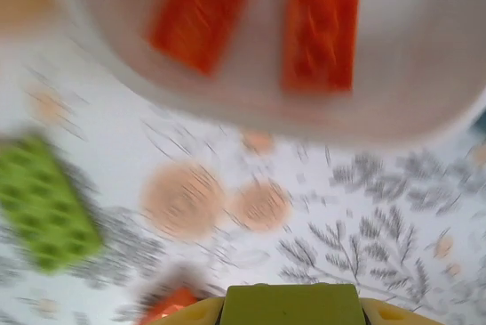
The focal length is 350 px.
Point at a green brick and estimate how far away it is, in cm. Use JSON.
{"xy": [43, 207], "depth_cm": 16.5}
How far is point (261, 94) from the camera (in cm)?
18.2
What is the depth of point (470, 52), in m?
0.141
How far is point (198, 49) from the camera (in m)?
0.151
